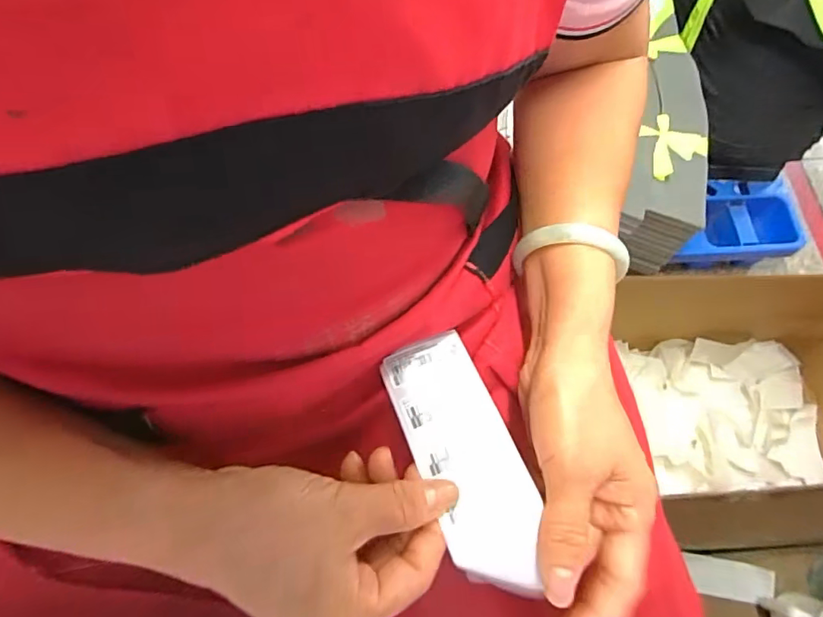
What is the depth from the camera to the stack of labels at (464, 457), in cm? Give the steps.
Opposite edges: (429, 338), (527, 597)
Physical span across the line of sight ≈ 14.9 cm
Span in pixels = √((527 − 429)² + (597 − 338)²) = 277 px
Focal length ≈ 500 px
Depth = focal length × physical span / span in pixels = 500 × 14.9 / 277 = 26.9 cm
